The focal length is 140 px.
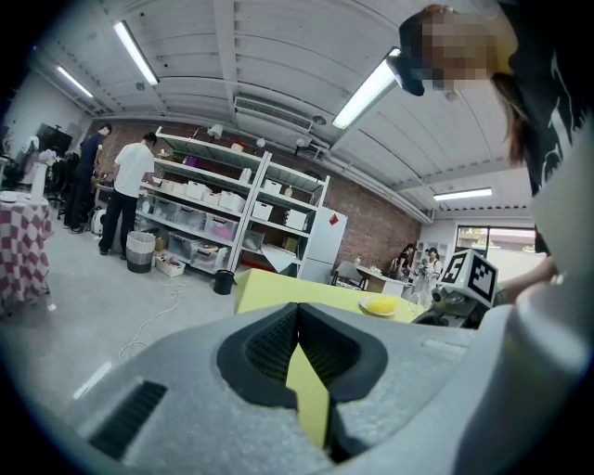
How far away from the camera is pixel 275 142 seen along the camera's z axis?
2.405 m

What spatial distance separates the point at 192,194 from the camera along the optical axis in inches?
64.36

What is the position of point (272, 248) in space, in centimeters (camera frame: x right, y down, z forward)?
(-38.6, 22.1, 217.8)

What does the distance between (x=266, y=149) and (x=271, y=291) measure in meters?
2.869

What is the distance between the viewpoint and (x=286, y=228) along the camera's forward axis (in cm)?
200.5

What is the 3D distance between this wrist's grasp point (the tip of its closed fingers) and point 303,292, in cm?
33.9

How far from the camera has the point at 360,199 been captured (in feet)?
10.053

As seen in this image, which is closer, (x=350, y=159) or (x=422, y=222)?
(x=350, y=159)

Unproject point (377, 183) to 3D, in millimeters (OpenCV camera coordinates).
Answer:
(1692, -1076, 2627)

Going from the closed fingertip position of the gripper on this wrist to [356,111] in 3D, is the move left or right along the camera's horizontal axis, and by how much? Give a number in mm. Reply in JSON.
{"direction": "right", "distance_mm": 681}

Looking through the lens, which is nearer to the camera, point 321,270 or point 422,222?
point 321,270

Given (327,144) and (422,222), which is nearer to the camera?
(327,144)

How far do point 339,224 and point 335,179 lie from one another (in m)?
1.238

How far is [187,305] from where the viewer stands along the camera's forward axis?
112.2 centimetres

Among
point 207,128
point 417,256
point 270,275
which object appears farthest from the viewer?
point 417,256

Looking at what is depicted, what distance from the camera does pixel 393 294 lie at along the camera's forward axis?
1.832m

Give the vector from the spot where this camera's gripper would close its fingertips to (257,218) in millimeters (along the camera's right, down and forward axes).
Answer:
(-547, -269, 1764)

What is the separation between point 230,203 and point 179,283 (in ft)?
4.002

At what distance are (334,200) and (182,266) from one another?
9.653 feet

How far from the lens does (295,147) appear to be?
247.4 cm

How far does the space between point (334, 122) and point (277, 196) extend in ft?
4.164

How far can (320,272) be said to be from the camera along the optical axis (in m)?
2.227

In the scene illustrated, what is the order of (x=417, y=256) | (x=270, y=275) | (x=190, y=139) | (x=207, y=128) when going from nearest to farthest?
1. (x=270, y=275)
2. (x=190, y=139)
3. (x=207, y=128)
4. (x=417, y=256)

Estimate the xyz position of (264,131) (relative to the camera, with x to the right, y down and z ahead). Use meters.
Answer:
(-0.574, -1.855, 2.161)

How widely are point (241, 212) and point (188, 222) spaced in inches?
30.49

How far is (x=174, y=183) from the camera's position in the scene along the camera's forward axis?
1597 mm

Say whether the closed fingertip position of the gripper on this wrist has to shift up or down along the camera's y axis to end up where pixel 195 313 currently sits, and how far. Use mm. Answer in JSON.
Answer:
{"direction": "down", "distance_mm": 719}
